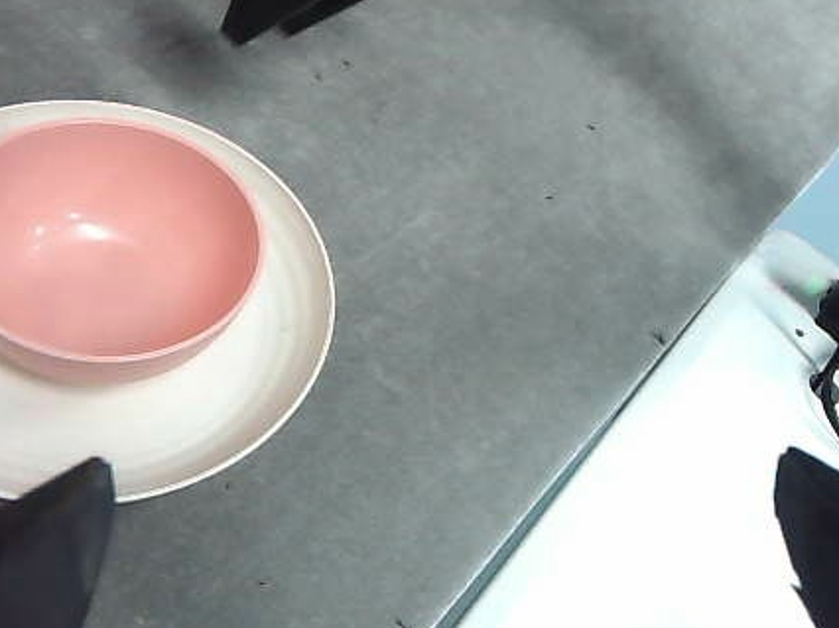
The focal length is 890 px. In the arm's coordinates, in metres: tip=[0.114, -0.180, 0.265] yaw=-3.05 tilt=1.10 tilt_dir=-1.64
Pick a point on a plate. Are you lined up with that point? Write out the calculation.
Plate: pixel (276, 363)
Spot straight below the gripper: below the picture
Error right in the picture ≈ -0.011 m
Error up in the picture ≈ 0.170 m
Picture right, in the arm's axes = (cos(yaw), sin(yaw)) = (cos(-3.05), sin(-3.05)) = (-0.996, -0.091)
Picture up, in the arm's axes = (-sin(yaw), cos(yaw)) = (0.091, -0.996)
Move = error right × picture right + error up × picture up = -0.011 × (-0.996, -0.091) + 0.170 × (0.091, -0.996) = (0.026, -0.168) m
Goal = tip + move = (0.114, -0.180) + (0.026, -0.168) = (0.140, -0.348) m
Distance to move = √(0.026² + (-0.168)²) = 0.170 m
Lined up (within 0.02 m)? 0.170 ≥ 0.02, so no
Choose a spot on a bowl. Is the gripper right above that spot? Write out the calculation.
Bowl: pixel (99, 241)
Spot straight below the gripper: below the picture
Error right in the picture ≈ -0.098 m
Error up in the picture ≈ 0.219 m
Picture right, in the arm's axes = (cos(yaw), sin(yaw)) = (cos(-3.05), sin(-3.05)) = (-0.996, -0.091)
Picture up, in the arm's axes = (-sin(yaw), cos(yaw)) = (0.091, -0.996)
Move = error right × picture right + error up × picture up = -0.098 × (-0.996, -0.091) + 0.219 × (0.091, -0.996) = (0.118, -0.209) m
Goal = tip + move = (0.114, -0.180) + (0.118, -0.209) = (0.232, -0.389) m
Distance to move = √(0.118² + (-0.209)²) = 0.240 m
Lined up (within 0.02 m)? 0.240 ≥ 0.02, so no
